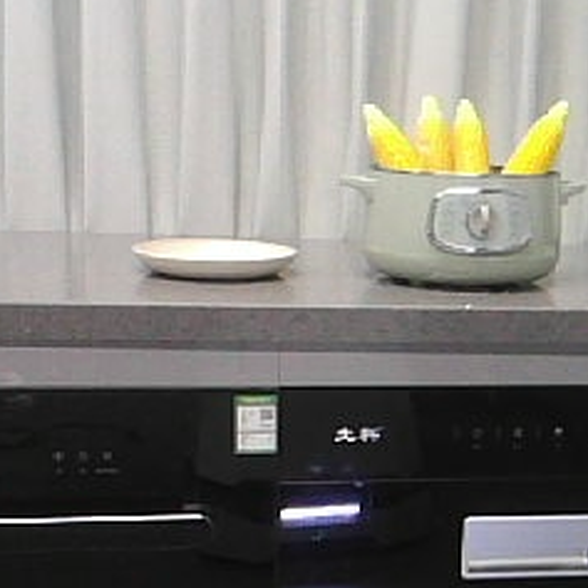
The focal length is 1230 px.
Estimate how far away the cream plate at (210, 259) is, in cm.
142.8
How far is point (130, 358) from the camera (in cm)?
129.3
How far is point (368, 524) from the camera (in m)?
1.387
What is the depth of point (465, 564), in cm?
142.0
